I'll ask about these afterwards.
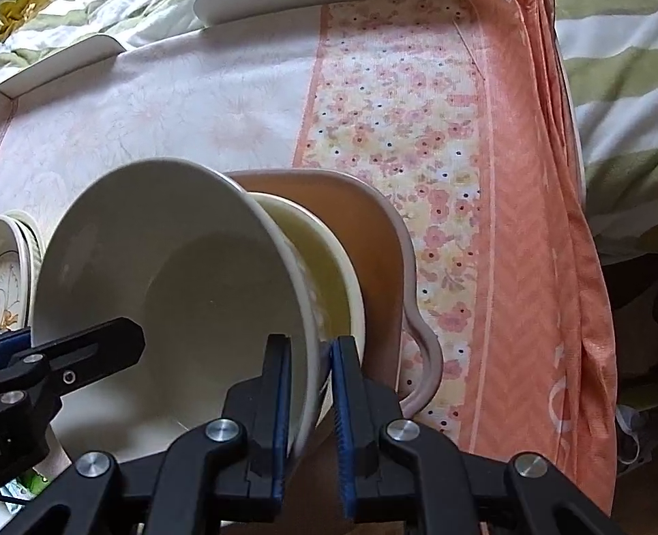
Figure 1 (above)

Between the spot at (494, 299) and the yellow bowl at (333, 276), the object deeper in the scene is the spot at (494, 299).
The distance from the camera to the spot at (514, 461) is 69 mm.
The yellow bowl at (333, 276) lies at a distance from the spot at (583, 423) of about 120 mm.
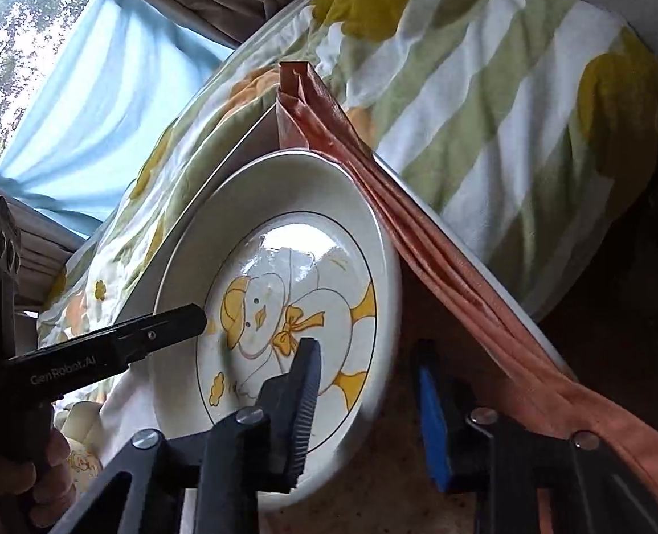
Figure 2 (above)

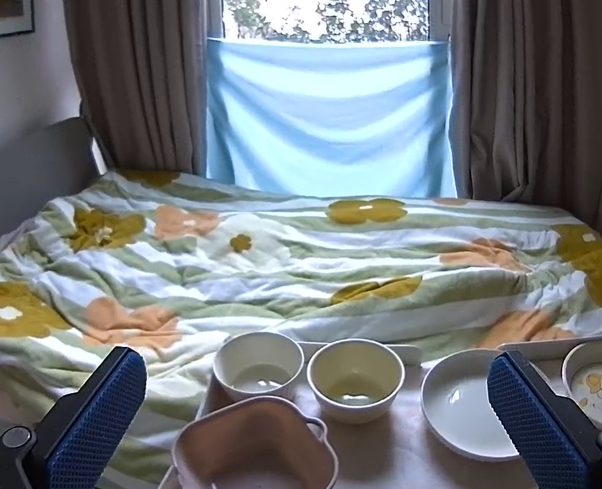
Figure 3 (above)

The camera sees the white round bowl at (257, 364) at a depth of 540 mm.
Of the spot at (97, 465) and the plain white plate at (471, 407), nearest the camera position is the spot at (97, 465).
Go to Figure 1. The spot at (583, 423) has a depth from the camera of 140 mm.
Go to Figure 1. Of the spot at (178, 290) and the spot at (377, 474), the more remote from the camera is the spot at (178, 290).
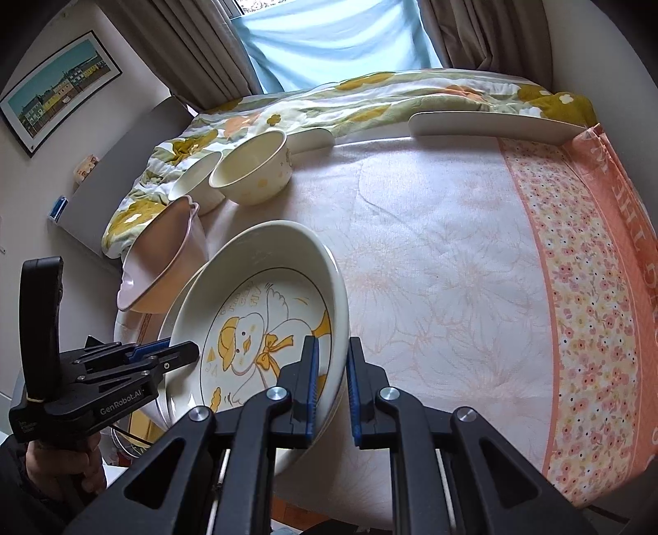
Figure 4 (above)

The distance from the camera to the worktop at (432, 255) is 193 mm.
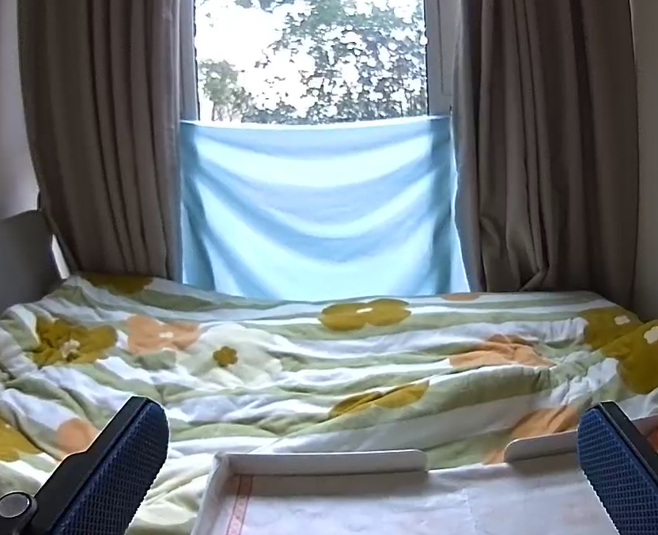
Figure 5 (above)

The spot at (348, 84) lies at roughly 1666 mm from the camera.
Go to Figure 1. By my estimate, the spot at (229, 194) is 120 mm from the camera.
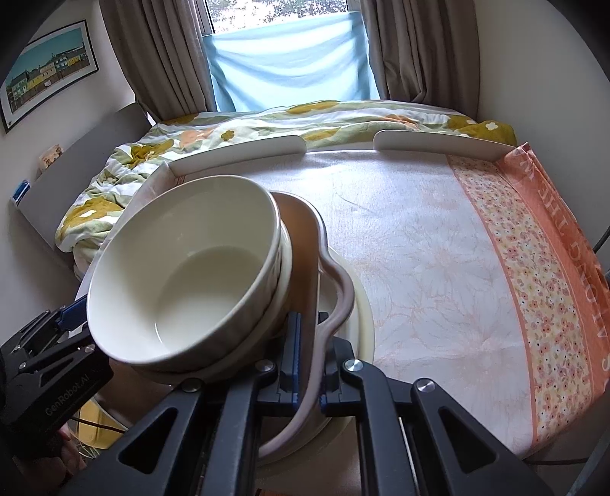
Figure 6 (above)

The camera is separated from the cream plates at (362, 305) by 139 mm.
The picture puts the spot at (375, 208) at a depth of 243 mm.
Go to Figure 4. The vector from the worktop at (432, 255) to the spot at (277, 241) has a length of 122 mm.
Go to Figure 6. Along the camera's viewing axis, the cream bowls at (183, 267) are 143 mm out.
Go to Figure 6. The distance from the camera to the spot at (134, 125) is 1003 mm.
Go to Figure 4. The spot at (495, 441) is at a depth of 49 mm.
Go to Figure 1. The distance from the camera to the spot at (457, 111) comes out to 219 mm.
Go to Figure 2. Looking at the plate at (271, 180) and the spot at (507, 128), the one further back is the spot at (507, 128).
